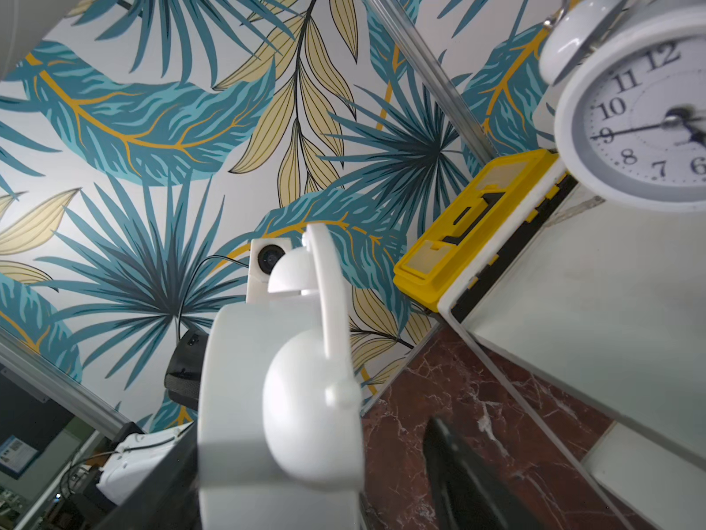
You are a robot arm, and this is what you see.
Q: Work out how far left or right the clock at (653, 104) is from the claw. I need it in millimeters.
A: Something like 140 millimeters right.
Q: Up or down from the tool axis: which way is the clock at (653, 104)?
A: The gripper should go up.
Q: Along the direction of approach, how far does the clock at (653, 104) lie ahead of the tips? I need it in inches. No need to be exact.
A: About 3 inches.
